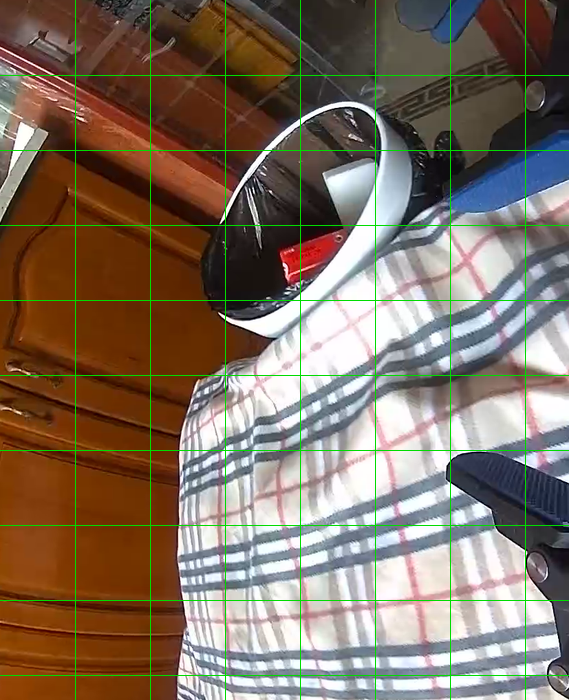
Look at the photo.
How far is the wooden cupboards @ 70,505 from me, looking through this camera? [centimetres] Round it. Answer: 68 cm
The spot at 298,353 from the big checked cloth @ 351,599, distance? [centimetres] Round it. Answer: 14 cm
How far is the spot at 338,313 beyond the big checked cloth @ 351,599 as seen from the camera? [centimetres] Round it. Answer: 6 cm
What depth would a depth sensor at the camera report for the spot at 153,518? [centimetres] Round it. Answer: 78 cm
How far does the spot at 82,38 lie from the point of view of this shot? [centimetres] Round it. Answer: 62 cm
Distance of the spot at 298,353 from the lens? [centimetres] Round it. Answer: 25 cm
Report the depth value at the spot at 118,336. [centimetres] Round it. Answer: 77 cm
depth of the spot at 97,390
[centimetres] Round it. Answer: 74 cm
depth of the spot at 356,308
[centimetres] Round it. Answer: 23 cm
